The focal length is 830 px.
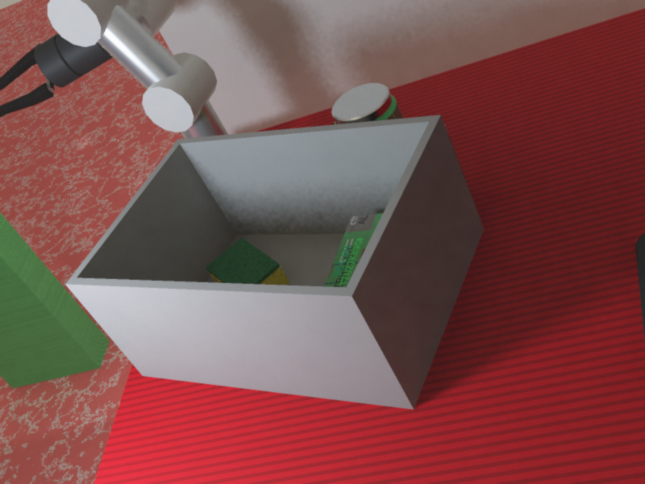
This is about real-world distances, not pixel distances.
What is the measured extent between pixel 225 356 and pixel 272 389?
0.215ft

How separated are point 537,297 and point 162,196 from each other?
0.48m

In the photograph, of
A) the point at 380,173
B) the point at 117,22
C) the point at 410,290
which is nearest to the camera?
the point at 410,290

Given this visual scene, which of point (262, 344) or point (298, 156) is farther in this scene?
point (298, 156)

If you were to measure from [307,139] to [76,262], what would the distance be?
6.758ft

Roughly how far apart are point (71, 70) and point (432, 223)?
67.8 centimetres

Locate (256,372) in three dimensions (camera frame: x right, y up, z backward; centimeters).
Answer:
(-7.2, -14.3, -90.7)

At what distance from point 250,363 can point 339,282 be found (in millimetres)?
131

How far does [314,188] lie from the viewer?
103.7cm

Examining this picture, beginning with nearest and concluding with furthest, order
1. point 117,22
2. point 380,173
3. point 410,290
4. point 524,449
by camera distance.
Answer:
point 524,449
point 410,290
point 380,173
point 117,22

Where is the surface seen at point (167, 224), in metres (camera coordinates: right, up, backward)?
(-0.199, 0.022, -1.060)

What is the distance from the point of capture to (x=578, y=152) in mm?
1017

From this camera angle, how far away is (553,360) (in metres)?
0.81

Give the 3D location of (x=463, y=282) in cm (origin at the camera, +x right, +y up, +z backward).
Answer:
(15.9, -4.6, -93.2)

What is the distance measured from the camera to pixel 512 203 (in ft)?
3.27

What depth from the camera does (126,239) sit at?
3.287 feet

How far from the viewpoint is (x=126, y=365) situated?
2326 mm

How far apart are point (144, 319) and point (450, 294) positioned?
0.34m

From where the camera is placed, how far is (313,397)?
896mm

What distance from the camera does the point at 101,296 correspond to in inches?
36.36

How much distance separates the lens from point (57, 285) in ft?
7.45

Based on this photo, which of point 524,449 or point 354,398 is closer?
point 524,449
